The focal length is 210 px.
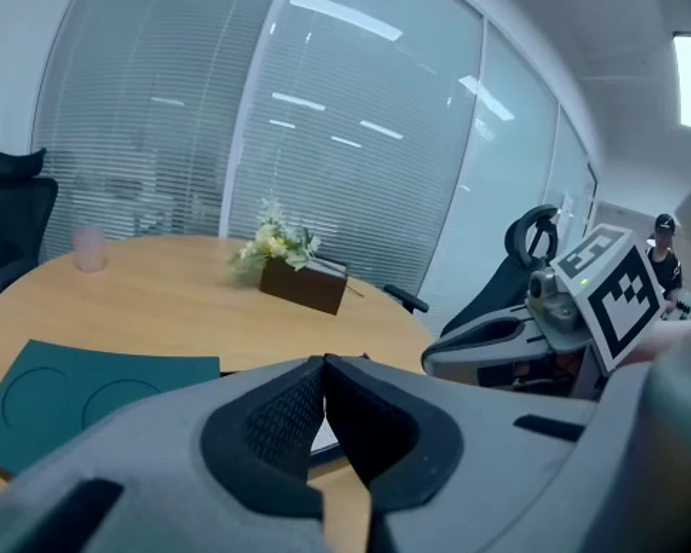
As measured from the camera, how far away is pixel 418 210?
1.050 m

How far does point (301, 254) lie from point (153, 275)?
0.362 meters

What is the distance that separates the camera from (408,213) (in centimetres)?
103.7

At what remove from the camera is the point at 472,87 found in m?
0.848

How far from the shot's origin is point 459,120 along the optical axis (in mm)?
908

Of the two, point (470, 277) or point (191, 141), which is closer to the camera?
point (191, 141)

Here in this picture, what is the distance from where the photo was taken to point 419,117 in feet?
2.755

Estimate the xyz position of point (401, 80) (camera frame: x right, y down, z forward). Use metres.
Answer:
(0.283, -0.862, 0.736)

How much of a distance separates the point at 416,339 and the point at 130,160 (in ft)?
3.818

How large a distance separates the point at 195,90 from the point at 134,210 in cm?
54.4

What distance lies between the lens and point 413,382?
82 millimetres

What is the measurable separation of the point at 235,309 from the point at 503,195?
1637mm

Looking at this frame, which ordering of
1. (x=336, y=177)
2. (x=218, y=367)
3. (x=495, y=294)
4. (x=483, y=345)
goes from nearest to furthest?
(x=483, y=345) → (x=218, y=367) → (x=495, y=294) → (x=336, y=177)

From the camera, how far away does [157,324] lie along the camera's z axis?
28.8 cm

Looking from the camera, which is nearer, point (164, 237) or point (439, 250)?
point (164, 237)

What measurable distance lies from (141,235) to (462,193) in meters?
1.598

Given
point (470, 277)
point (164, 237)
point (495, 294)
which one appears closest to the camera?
point (164, 237)

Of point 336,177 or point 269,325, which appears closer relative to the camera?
point 269,325

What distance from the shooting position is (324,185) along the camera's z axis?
0.842 meters

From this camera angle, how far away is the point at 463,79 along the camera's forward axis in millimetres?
813

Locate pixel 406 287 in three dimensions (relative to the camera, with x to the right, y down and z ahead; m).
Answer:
(0.352, 0.064, 1.244)

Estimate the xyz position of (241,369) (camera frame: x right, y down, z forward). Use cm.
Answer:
(-15.0, 14.3, 28.9)

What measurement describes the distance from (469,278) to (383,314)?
1.098 metres
